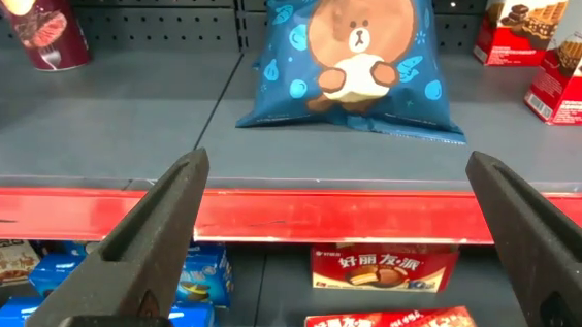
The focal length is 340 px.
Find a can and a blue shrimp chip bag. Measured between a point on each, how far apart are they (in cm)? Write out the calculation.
Can: pixel (36, 9), depth ≈ 37.7 cm
Blue shrimp chip bag: pixel (351, 74), depth ≈ 27.0 cm
Gap in the image plane ≈ 35.8 cm
Depth gap = 37.7 − 27.0 = 10.7 cm
Total distance = √(gap in the image plane² + depth gap²) = √(35.8² + 10.7²) = 37.4 cm
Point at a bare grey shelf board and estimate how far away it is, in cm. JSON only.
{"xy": [580, 159], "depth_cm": 28.4}
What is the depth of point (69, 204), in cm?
26.1
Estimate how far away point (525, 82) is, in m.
0.413
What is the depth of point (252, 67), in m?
0.435
